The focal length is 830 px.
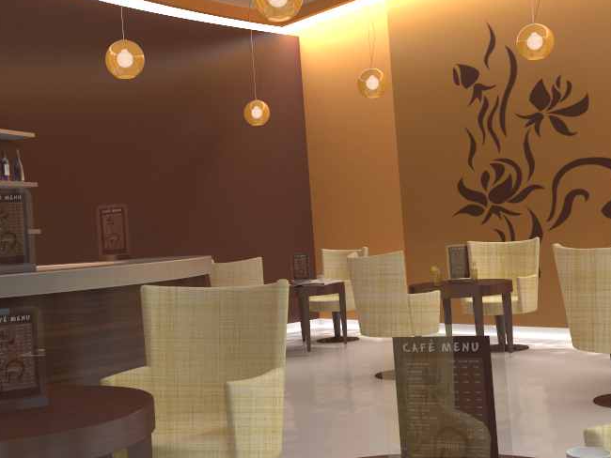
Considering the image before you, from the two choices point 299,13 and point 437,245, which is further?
point 299,13

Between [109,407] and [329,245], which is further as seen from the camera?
[329,245]

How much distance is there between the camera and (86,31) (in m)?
8.43

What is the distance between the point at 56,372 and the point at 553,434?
2.68 m

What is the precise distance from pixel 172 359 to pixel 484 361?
236 centimetres

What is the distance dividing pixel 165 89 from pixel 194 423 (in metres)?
6.51

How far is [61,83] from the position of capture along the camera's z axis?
8.08m

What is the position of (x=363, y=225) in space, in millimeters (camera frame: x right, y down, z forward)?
(701, -41, 10203)

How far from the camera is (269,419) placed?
10.2 feet

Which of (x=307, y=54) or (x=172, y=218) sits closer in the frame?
(x=172, y=218)

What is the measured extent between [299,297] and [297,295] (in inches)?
32.0

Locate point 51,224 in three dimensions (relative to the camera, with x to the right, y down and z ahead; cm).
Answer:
(-242, -4, 784)

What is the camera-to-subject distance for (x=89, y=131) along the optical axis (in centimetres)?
837

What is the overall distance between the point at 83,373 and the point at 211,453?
1.20 m

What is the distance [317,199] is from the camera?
10.8 metres

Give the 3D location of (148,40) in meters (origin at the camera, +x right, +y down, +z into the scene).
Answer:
(-1.73, -2.09, 9.14)

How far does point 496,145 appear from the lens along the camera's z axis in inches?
345

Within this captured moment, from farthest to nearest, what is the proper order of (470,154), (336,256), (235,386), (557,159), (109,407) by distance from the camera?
1. (336,256)
2. (470,154)
3. (557,159)
4. (235,386)
5. (109,407)

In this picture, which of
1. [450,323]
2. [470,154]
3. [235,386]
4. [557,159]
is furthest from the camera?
[470,154]

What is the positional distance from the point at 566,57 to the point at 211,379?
5900 mm

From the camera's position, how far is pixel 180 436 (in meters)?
3.10

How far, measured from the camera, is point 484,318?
29.5ft

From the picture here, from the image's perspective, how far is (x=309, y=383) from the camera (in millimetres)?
6703
